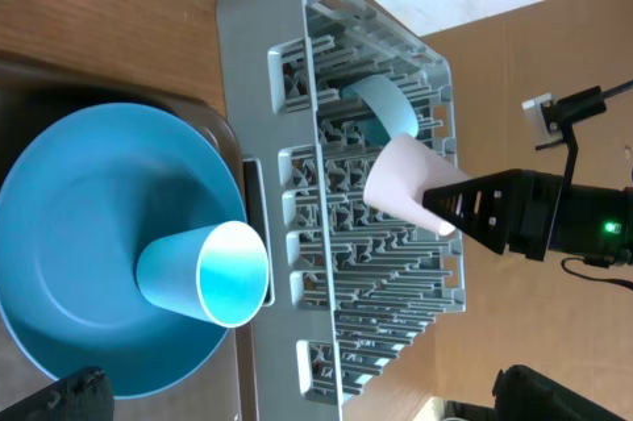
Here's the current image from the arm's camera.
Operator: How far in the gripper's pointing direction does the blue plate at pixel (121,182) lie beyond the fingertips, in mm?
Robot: about 246 millimeters
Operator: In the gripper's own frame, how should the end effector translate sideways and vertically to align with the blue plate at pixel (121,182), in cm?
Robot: 14.0 centimeters left, then 3.5 centimeters down
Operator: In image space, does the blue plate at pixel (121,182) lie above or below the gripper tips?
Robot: above
